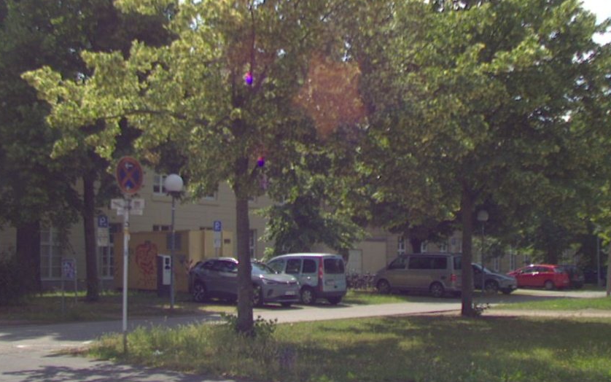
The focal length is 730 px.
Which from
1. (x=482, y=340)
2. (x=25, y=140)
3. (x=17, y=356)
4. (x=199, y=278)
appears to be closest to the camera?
(x=17, y=356)

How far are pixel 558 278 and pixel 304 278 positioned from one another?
2280cm

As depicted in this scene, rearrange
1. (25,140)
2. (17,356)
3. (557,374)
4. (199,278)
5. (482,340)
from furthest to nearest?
1. (199,278)
2. (25,140)
3. (482,340)
4. (17,356)
5. (557,374)

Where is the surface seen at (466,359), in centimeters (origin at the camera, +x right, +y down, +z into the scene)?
(230, 234, 1037)

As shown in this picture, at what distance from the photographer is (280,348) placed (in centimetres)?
1073

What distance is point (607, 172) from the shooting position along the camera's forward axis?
1474cm

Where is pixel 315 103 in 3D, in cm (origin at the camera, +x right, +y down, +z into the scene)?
(15, -136, 1191)

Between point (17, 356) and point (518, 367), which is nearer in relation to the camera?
point (518, 367)

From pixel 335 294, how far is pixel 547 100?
13.9 meters

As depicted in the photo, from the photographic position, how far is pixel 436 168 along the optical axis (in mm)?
14207

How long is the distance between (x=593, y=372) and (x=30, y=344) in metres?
9.28

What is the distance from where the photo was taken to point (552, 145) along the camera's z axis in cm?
1459

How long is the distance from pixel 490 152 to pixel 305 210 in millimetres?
18044

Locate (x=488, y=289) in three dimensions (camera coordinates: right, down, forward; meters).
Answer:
(9.14, 4.85, 36.75)

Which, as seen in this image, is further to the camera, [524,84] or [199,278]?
[199,278]

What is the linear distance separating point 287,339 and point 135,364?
4079mm

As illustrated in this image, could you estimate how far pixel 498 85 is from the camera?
429 inches

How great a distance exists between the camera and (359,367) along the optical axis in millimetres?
9583

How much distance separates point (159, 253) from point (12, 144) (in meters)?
11.0

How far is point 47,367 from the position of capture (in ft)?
31.7

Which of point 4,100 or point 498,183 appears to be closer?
point 498,183

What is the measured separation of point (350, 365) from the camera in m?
9.64

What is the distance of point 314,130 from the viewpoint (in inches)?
434
